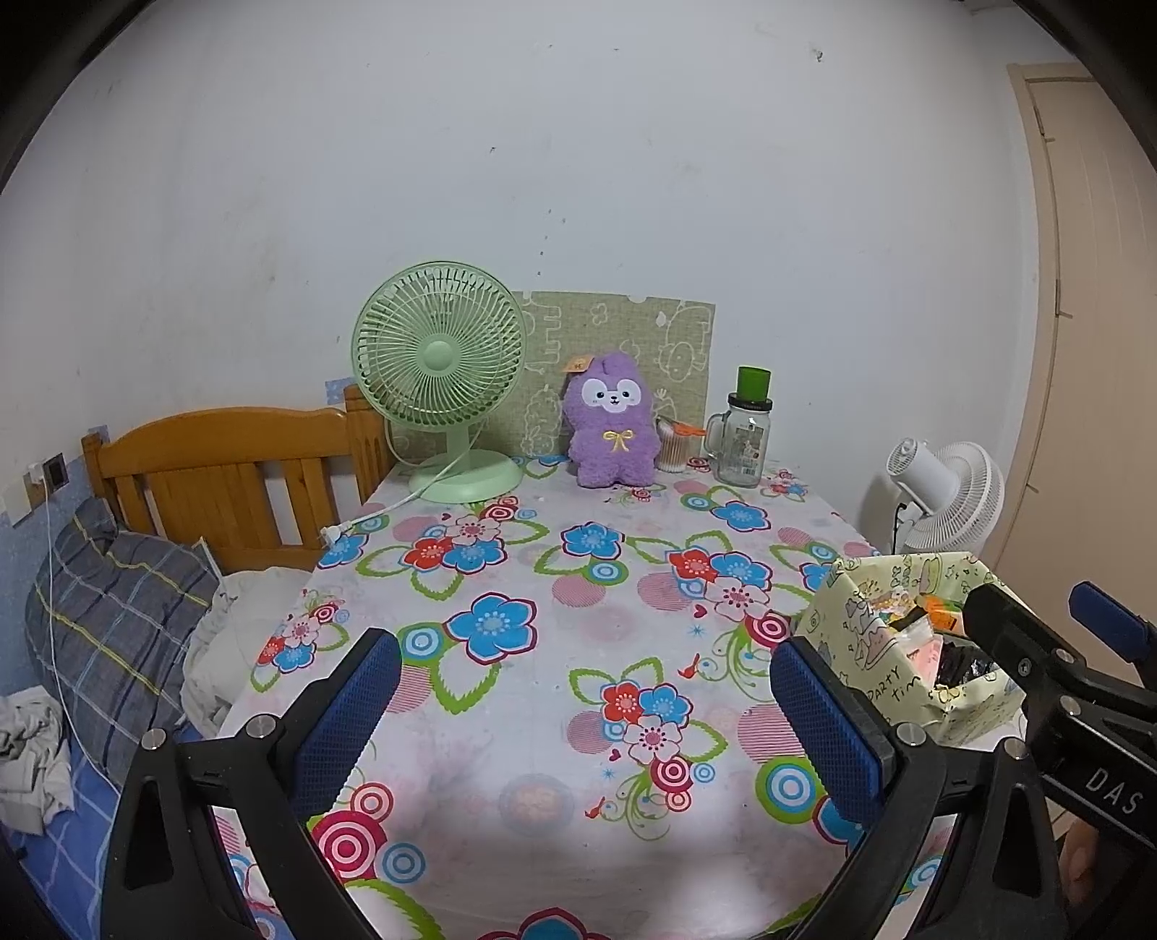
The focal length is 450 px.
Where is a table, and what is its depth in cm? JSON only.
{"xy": [507, 565], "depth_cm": 48.3}
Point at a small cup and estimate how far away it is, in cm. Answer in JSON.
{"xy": [675, 449], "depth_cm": 72.5}
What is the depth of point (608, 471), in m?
0.66
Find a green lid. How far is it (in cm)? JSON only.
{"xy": [753, 385], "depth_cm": 63.4}
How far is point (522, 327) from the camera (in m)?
0.52
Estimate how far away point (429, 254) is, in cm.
62.0
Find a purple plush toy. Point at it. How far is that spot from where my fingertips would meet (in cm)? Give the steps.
Where the fingertips would meet: pixel (582, 621), depth: about 13.1 cm
Purple plush toy: pixel (612, 431), depth: about 65.4 cm
Ahead = object depth - fingertip depth = 65.4 - 13.1 = 52.3 cm
Right of the fingertips: about 4.3 cm
Down from the fingertips: about -14.5 cm
Distance = sqrt(ahead^2 + right^2 + down^2) = sqrt(52.3^2 + 4.3^2 + (-14.5)^2) = 54.4 cm
